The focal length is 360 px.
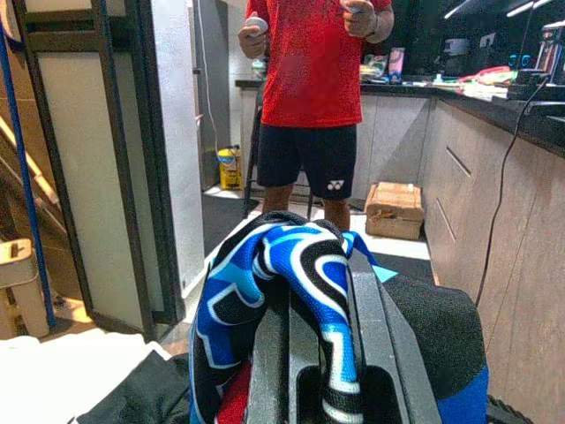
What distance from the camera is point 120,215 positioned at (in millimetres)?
1087

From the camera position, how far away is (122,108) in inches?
39.80

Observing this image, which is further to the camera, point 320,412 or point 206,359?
point 206,359

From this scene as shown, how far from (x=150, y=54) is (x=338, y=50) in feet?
1.779

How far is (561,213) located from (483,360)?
26.35 inches

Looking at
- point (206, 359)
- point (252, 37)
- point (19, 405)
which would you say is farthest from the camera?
point (252, 37)

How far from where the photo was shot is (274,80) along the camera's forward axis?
45.57 inches

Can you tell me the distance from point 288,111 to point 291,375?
115.5 centimetres

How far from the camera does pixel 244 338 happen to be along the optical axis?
92mm

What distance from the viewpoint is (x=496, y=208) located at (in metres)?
0.912

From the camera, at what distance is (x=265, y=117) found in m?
1.225

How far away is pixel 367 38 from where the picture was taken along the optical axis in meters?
1.106

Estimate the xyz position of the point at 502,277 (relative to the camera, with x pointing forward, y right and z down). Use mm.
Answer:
(838, 519, 153)

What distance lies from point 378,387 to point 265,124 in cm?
121.6

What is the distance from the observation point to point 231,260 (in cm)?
8.8

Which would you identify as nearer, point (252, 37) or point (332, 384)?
point (332, 384)

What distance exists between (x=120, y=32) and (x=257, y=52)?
38.4cm

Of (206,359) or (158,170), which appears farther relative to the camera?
(158,170)

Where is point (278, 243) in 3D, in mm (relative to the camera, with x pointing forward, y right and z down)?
(82, -1, 7)

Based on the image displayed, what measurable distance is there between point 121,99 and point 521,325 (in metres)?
1.113

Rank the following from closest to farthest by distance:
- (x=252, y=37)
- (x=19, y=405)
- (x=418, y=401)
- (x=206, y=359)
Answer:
(x=418, y=401) < (x=206, y=359) < (x=19, y=405) < (x=252, y=37)

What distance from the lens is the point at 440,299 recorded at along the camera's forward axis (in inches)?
4.63

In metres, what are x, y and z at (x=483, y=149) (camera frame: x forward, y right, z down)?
(1.064, 0.602, -0.186)
